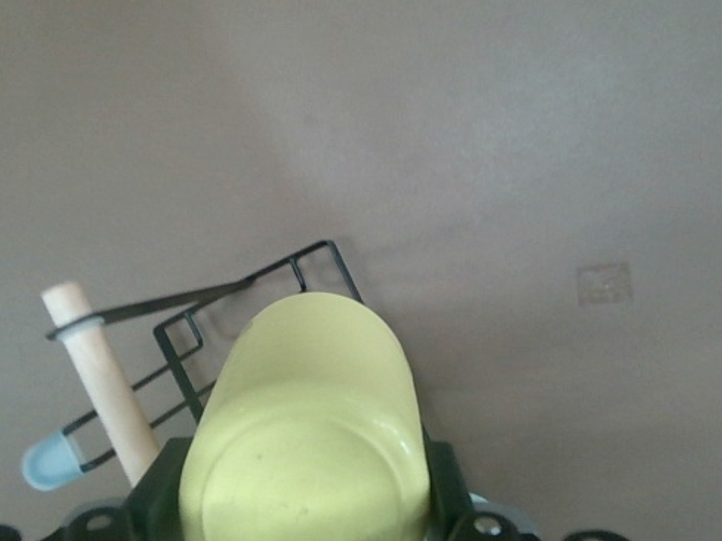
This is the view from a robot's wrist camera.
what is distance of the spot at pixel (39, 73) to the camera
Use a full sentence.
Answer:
The image puts the spot at pixel (39, 73) at a depth of 15.0 inches.
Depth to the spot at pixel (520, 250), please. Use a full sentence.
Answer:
The spot at pixel (520, 250) lies at roughly 13.3 inches from the camera.
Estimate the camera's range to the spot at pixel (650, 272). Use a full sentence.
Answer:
Seen from the camera, the spot at pixel (650, 272) lies at a depth of 12.9 inches.
